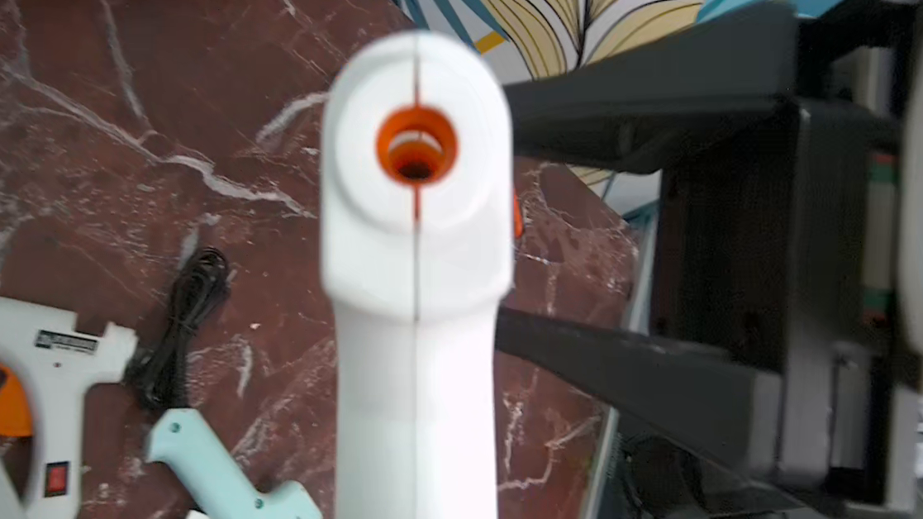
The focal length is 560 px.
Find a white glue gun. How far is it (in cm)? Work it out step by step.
Position in the image: (417, 132)
Edge pixels: (338, 391), (492, 391)
Size in the image = 492 - 338 = 154 px
Actual size ~ 2.1 cm
Depth = focal length * actual size / size in the image = 560 * 2.1 / 154 = 7.6 cm
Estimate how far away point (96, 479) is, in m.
0.308
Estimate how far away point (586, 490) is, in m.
0.470
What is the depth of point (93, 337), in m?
0.315
